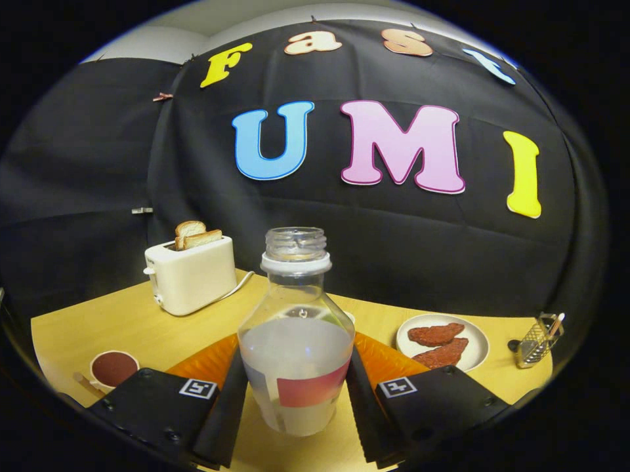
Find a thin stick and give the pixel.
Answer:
(85, 382)

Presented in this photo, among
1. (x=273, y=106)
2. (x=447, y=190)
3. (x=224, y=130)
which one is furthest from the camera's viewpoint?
(x=224, y=130)

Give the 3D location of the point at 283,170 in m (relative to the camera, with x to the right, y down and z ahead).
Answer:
(-0.093, -0.229, 0.614)

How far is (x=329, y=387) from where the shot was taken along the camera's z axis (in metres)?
0.085

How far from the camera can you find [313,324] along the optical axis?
0.089 metres

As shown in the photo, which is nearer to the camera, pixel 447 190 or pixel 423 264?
pixel 447 190

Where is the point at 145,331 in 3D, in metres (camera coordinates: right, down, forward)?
(-0.345, 0.223, 0.293)

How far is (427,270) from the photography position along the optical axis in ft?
1.701

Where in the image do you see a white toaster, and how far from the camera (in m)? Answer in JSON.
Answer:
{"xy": [192, 273], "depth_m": 0.389}

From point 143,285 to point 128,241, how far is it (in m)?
0.480

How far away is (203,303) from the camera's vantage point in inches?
16.62

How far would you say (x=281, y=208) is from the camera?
0.641 meters

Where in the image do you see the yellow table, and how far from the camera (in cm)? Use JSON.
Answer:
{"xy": [137, 321], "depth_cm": 31.6}

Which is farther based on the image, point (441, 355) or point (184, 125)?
point (184, 125)

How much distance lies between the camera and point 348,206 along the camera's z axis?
1.864 ft

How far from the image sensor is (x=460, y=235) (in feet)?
1.544

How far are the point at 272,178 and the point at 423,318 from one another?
59.4cm

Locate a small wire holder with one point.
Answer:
(537, 341)

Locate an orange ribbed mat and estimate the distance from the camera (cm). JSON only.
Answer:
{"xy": [209, 360], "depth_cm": 8.7}

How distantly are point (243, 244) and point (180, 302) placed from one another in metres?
0.370

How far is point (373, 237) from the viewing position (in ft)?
1.834

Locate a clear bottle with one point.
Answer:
(296, 347)

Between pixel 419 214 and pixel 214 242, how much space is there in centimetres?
50.4
